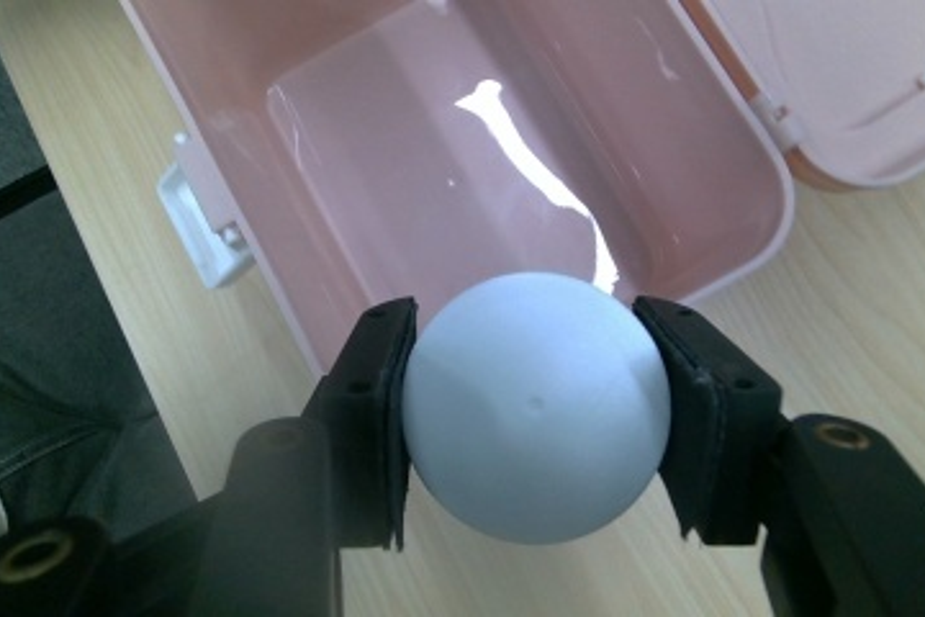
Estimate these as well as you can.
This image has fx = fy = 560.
Give three numbers, x, y, z, in centimeters: the position of the ball relative to the camera, with axes x forward, y left, z up.
Answer:
(8.0, -0.9, -1.5)
